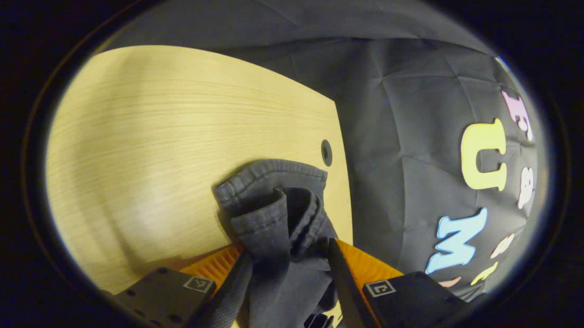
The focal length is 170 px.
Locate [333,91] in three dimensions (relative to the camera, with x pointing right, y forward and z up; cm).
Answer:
(21.3, 78.8, 43.8)

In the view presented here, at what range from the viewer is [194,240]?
93mm

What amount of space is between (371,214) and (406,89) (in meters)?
0.705

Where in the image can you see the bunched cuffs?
[274,206]

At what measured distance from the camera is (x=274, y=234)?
119 millimetres

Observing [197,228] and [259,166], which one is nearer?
[197,228]

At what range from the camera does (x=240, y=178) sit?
0.419 feet

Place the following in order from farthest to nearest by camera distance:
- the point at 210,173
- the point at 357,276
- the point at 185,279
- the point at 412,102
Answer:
the point at 412,102, the point at 210,173, the point at 357,276, the point at 185,279

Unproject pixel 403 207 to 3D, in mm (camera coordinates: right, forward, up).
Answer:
(487, 597, -208)

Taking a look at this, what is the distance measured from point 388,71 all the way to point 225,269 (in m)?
1.000

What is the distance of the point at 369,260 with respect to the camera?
0.093 m

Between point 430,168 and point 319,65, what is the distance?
84.1 cm

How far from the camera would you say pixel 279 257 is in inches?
4.81

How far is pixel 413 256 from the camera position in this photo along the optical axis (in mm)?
533

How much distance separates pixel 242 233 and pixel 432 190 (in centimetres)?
77.7

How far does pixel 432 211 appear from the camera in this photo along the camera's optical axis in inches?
20.55

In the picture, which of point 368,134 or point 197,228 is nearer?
point 197,228

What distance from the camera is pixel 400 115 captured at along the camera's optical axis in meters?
0.623
